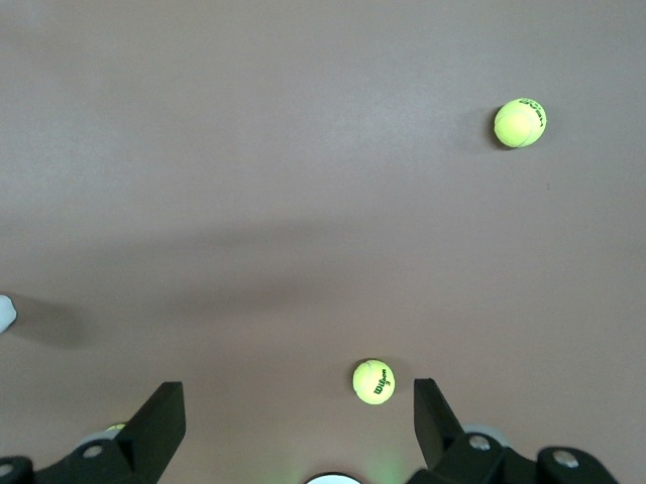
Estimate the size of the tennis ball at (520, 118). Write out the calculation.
Physical span ≈ 6.5 cm
Edge pixels: (520, 98), (520, 146)
Span in the image = 146 − 98 = 48 px
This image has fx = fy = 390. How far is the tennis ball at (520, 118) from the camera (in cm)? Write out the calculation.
Distance from the camera = focal length × physical span ÷ span in the image = 390 × 6.5 ÷ 48 = 52.8 cm
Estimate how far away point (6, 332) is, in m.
0.675
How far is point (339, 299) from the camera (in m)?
0.644
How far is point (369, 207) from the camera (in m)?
0.611
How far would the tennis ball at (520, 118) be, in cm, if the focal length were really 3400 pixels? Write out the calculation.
Distance from the camera = focal length × physical span ÷ span in the image = 3400 × 6.5 ÷ 48 = 460.4 cm
